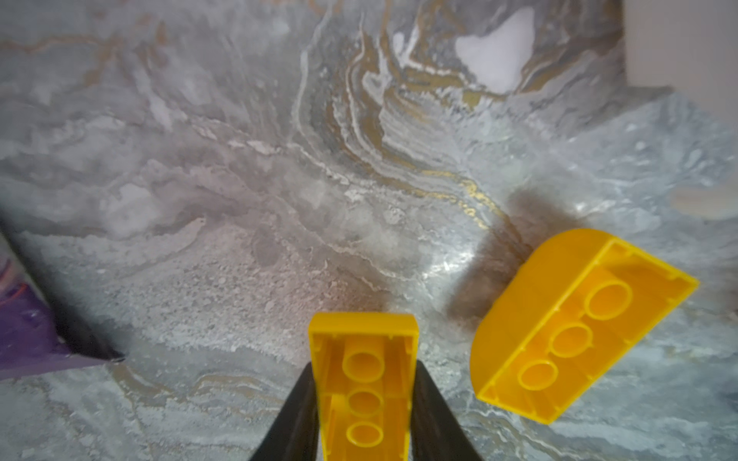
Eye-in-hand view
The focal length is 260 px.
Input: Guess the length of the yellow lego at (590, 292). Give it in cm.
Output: 6.4
